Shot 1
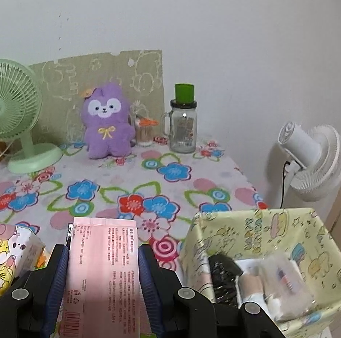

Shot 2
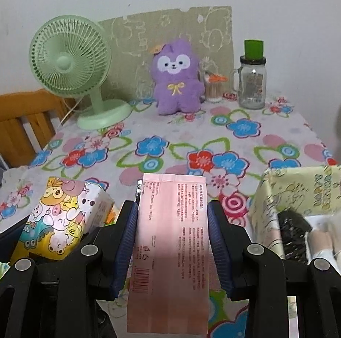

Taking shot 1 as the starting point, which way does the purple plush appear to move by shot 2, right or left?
right
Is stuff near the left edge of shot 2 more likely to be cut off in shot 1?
yes
